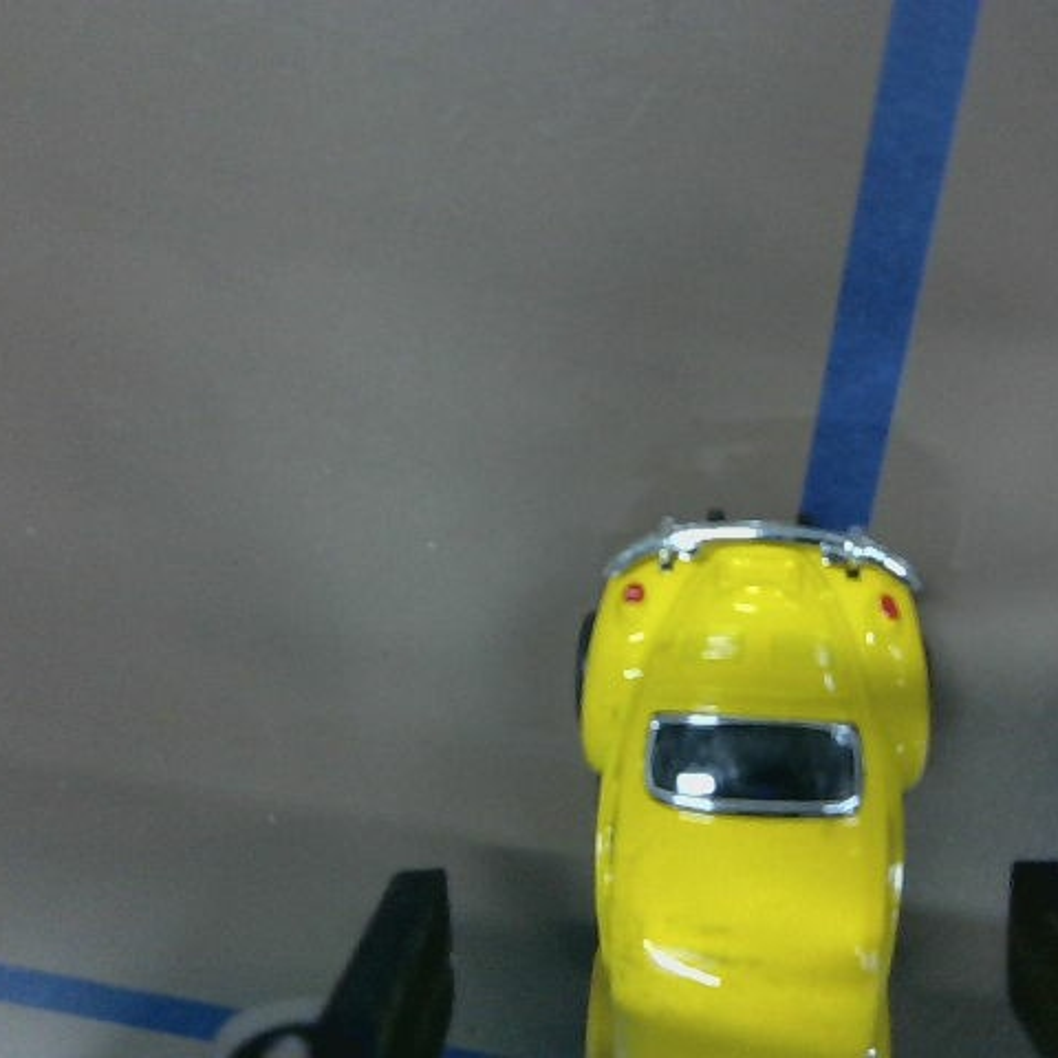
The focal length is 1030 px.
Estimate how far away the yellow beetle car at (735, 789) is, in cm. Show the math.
Actual span ≈ 3.9 cm
Edge pixels: (600, 789), (904, 789)
Apparent span = 904 − 600 = 304 px
Depth = focal length × actual span ÷ apparent span = 1030 × 3.9 ÷ 304 = 13.2 cm
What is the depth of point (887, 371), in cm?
13.8
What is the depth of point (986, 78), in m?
0.123
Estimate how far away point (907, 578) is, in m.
0.144
